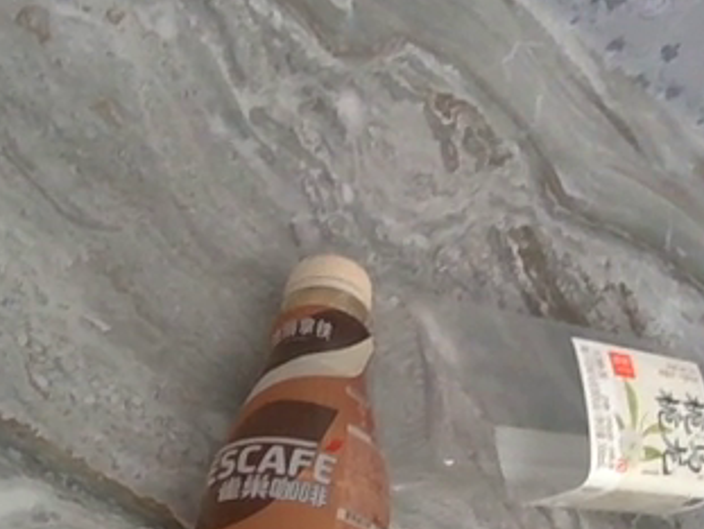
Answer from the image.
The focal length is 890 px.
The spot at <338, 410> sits 11 in from the camera.
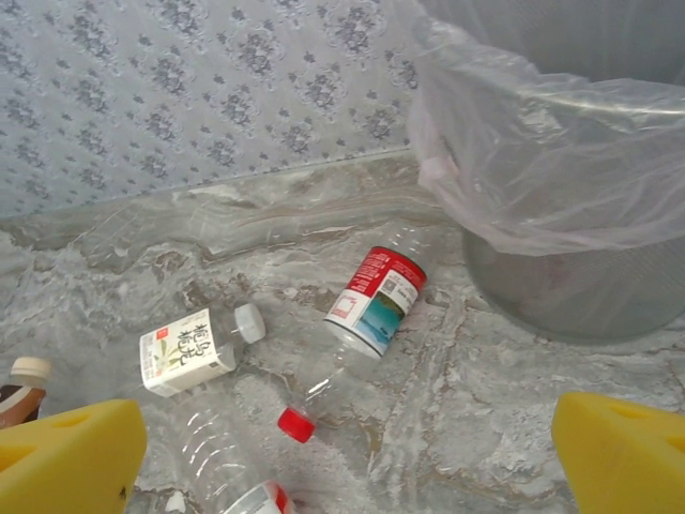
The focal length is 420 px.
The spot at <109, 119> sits 22 in from the camera.
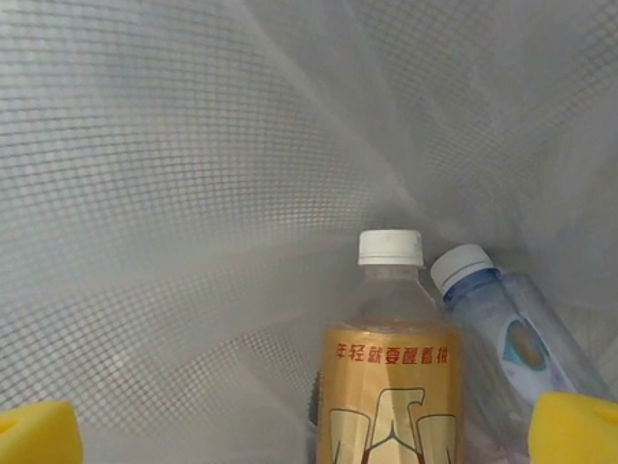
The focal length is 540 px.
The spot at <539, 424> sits 4 in from the camera.
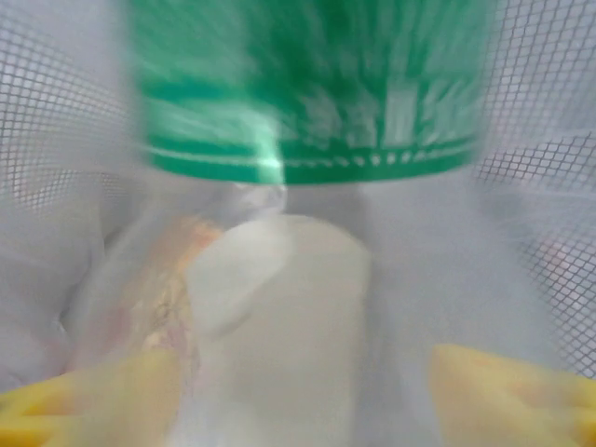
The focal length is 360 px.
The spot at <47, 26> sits 10 in from the camera.
